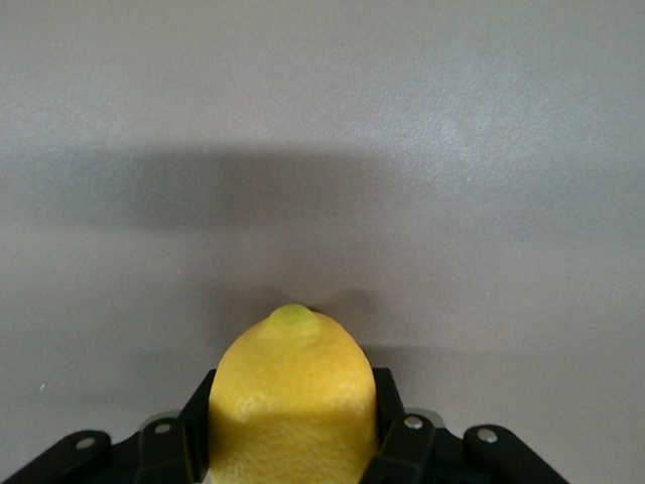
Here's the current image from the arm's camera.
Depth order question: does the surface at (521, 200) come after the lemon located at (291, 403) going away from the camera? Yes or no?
yes
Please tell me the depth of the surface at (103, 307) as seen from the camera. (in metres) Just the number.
0.162
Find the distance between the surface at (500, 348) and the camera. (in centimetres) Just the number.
16.0
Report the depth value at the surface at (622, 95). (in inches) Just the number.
5.5
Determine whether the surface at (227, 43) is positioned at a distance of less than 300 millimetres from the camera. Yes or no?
yes
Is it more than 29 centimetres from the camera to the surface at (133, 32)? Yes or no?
no
